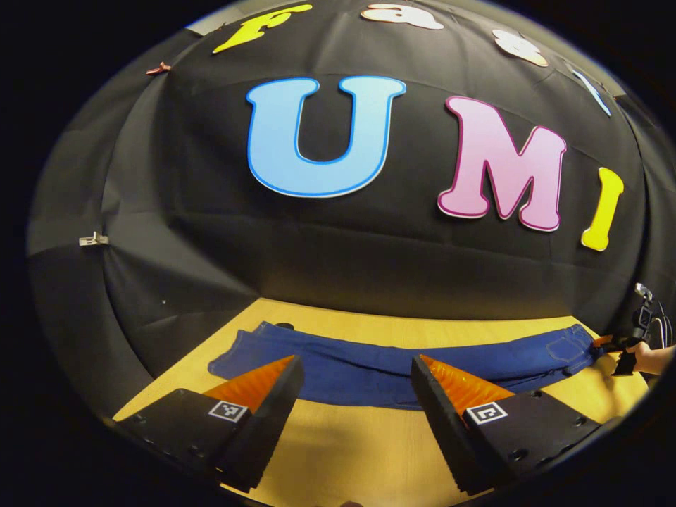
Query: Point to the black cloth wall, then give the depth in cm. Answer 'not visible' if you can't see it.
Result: (362,254), 46.7 cm
